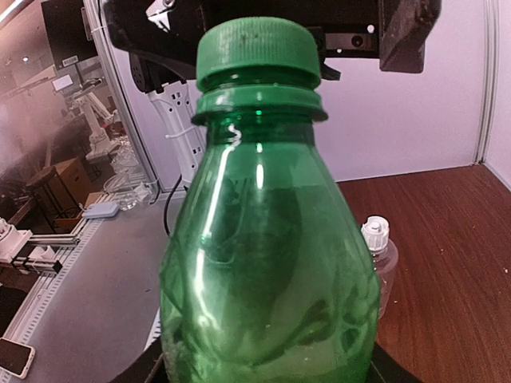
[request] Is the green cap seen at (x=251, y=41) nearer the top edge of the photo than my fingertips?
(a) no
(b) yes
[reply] (b) yes
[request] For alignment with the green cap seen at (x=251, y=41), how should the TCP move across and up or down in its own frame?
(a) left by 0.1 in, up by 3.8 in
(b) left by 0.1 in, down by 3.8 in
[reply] (a) left by 0.1 in, up by 3.8 in
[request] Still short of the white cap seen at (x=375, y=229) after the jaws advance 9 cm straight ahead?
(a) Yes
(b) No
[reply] (a) Yes
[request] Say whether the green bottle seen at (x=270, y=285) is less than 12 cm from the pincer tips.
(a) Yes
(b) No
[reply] (a) Yes
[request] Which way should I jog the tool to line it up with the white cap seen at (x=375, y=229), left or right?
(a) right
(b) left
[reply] (a) right
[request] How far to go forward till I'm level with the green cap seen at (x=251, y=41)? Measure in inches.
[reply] 0.2 in
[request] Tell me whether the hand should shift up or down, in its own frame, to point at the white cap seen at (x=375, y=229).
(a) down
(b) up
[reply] (a) down
